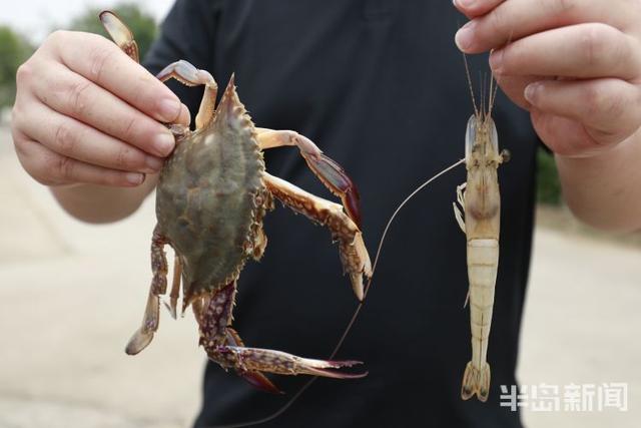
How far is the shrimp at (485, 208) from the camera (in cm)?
39.1
